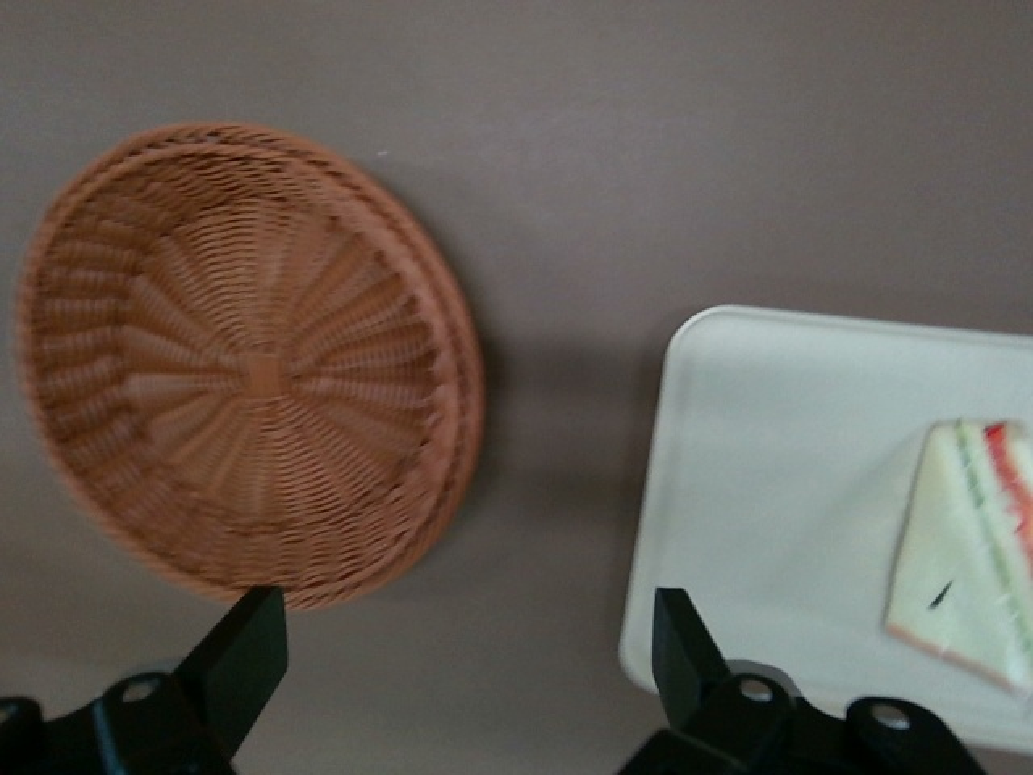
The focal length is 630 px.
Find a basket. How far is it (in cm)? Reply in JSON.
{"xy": [242, 362], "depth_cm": 40.7}
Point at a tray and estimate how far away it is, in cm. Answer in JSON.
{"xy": [761, 483], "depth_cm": 39.7}
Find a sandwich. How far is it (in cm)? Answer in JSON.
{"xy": [969, 541], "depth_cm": 38.9}
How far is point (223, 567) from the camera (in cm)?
41.4
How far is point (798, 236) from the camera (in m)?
0.362
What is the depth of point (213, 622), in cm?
47.4
